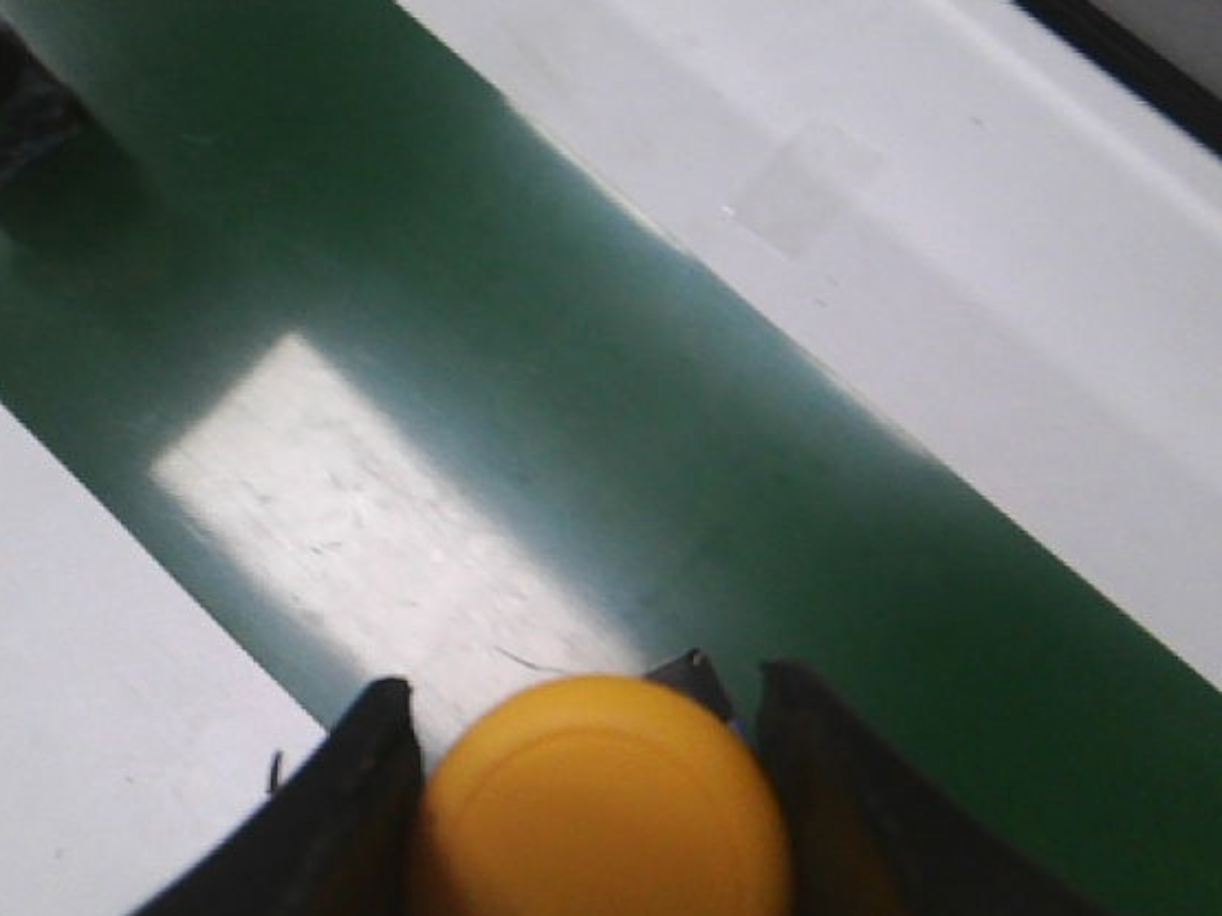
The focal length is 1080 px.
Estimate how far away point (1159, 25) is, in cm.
35.2
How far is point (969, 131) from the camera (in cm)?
36.4
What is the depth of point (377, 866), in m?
0.09
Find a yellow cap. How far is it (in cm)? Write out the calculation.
Pixel: (599, 851)
Opposite edges: (415, 845), (787, 845)
Apparent span = 787 − 415 = 372 px
Actual span ≈ 3.3 cm
Distance = focal length × actual span ÷ apparent span = 1080 × 3.3 ÷ 372 = 9.6 cm
